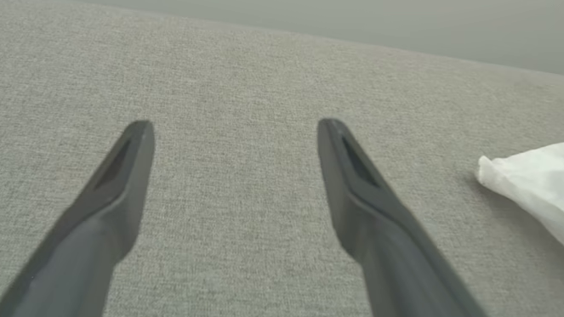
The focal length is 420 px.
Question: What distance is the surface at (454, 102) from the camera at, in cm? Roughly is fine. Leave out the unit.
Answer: 36

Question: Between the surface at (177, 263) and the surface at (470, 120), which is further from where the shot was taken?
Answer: surface at (470, 120)

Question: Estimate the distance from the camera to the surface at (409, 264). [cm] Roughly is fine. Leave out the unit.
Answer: 7

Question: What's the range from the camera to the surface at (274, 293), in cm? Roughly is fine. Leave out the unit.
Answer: 19

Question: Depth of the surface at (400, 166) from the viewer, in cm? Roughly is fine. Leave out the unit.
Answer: 27

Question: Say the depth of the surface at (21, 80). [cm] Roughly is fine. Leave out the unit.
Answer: 24

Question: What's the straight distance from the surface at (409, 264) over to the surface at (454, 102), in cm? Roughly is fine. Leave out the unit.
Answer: 31

